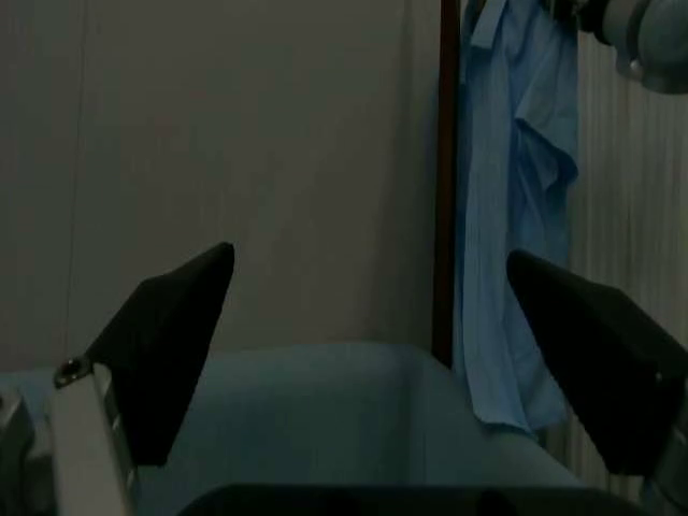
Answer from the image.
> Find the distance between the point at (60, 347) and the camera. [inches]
17.1 in
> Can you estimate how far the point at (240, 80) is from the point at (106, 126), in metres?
0.213 m
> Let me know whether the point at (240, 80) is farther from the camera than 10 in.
Yep
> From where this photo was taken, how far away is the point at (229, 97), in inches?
22.6 in
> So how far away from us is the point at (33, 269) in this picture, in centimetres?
41.6 cm
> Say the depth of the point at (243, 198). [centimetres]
59.3 cm
